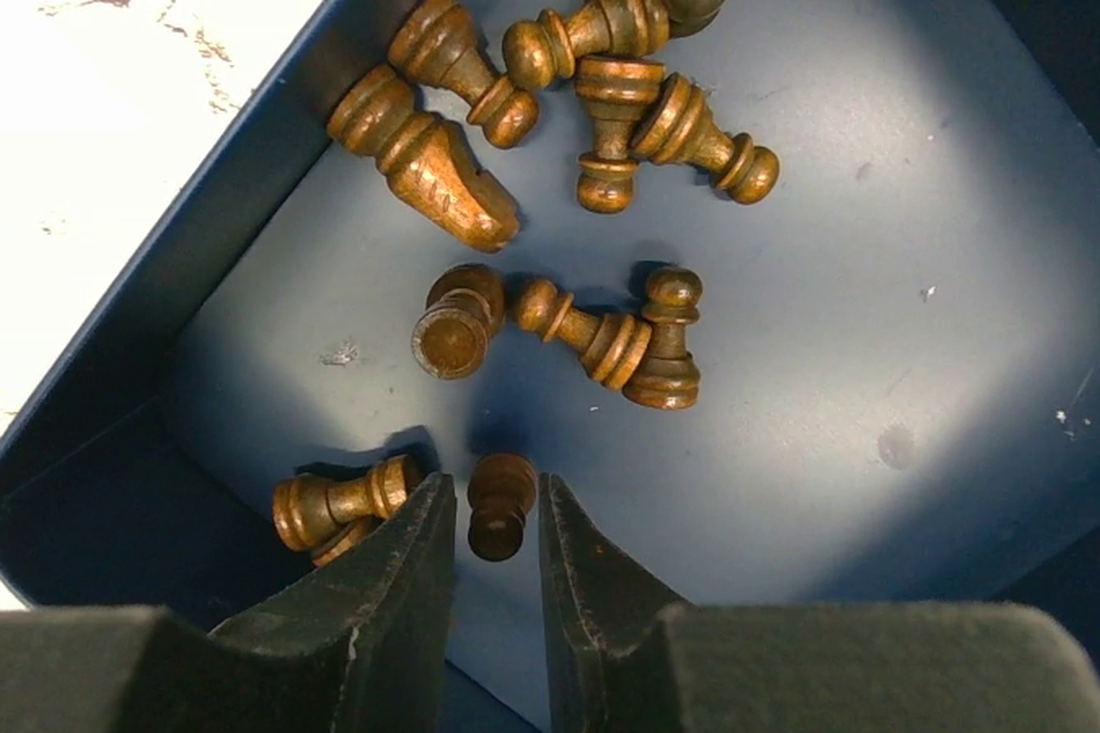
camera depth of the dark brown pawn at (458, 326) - 12.3 cm
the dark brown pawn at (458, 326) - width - 1.3 cm
